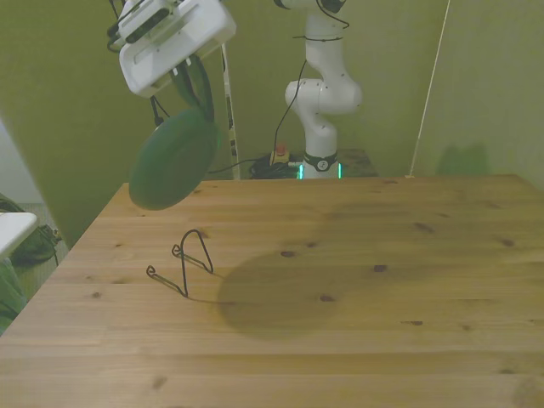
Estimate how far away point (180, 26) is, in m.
0.494
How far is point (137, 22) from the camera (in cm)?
50.4
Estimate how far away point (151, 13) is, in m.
0.496
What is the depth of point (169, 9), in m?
0.498
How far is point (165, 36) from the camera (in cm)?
50.7
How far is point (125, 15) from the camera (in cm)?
50.5
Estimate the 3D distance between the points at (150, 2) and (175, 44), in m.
0.063
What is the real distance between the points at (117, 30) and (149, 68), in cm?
7.6
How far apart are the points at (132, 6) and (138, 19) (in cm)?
1.8
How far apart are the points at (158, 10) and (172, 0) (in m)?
0.026
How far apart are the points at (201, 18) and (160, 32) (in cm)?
7.6
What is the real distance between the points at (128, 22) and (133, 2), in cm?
3.0
